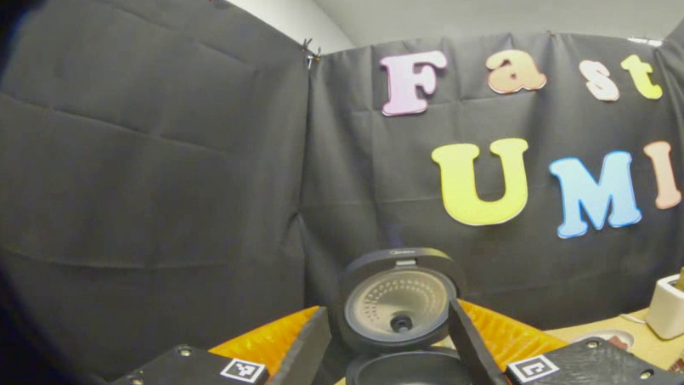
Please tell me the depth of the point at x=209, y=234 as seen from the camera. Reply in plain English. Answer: It's about 0.772 metres away.
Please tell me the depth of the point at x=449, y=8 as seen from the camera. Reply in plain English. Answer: It's about 2.281 metres away.
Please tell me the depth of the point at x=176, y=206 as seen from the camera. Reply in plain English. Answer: It's about 0.698 metres away.
